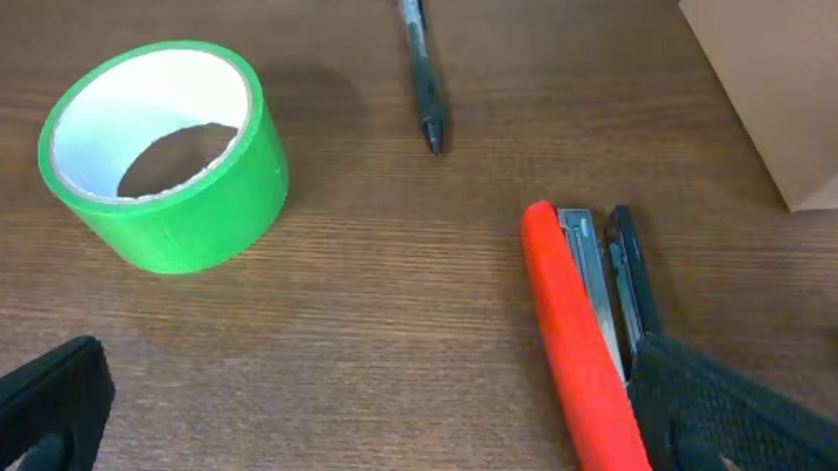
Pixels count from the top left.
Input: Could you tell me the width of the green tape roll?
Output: I'd say 9.9 centimeters.
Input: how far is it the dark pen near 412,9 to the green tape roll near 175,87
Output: ~13.7 centimeters
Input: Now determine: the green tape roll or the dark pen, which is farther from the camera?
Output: The dark pen.
